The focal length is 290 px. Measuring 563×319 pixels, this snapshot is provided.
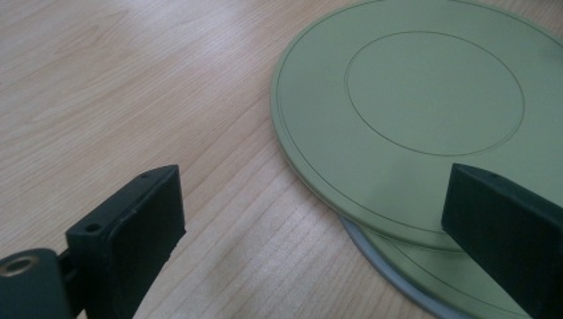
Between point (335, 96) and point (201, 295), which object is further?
point (335, 96)

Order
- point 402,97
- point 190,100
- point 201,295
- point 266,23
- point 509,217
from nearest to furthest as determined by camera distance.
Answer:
point 509,217 → point 201,295 → point 402,97 → point 190,100 → point 266,23

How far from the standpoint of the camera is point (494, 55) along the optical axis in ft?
0.511

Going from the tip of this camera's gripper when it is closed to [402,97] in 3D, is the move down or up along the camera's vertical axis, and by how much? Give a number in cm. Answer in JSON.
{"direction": "up", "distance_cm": 3.9}

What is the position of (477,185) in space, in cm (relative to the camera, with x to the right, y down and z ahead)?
(5.3, 0.7, 7.7)

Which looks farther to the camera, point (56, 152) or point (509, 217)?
point (56, 152)

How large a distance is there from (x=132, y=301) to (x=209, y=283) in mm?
58

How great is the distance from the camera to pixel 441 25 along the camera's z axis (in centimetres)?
17.0

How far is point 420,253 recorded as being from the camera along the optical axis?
0.111 m

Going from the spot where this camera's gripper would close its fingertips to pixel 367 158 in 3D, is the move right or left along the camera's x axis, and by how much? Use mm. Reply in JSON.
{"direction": "right", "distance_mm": 28}

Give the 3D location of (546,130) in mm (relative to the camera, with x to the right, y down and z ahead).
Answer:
(119, -13, 128)

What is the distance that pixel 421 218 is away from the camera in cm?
11.4

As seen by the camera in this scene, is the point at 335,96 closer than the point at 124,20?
Yes

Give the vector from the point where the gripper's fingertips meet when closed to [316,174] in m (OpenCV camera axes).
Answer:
(0.006, -0.001, 0.015)

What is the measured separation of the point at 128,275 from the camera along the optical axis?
0.205 feet

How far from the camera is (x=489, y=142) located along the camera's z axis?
0.418 ft

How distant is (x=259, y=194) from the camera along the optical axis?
0.137 metres

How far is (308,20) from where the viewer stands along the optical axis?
0.201m

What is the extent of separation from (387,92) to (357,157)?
42 millimetres

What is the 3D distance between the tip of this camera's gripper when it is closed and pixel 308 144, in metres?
0.027

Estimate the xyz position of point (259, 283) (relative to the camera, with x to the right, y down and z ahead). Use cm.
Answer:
(-0.9, 5.1, 11.8)

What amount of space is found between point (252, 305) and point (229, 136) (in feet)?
0.274

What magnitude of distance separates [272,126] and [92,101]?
115 mm

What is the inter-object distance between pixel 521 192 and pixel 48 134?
217 mm

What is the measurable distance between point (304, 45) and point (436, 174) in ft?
0.332

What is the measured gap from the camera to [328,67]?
15.8 centimetres

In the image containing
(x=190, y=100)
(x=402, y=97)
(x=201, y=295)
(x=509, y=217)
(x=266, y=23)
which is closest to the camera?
(x=509, y=217)
